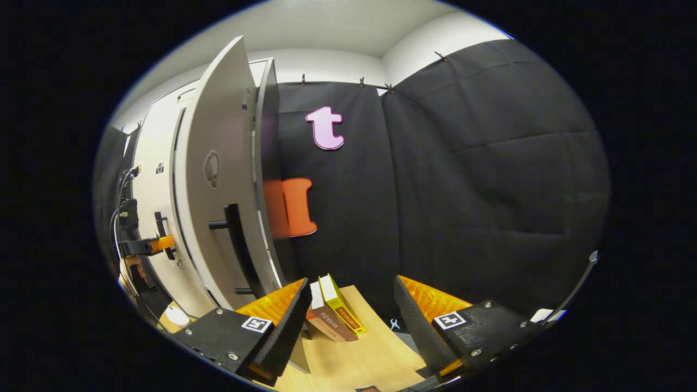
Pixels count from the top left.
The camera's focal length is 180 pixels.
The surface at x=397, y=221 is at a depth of 112.0 cm.
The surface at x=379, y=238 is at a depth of 106.8 cm.
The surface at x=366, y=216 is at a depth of 103.7 cm.
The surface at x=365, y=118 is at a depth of 100.0 cm.
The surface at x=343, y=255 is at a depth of 99.6 cm.
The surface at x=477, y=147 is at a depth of 58.3 cm.
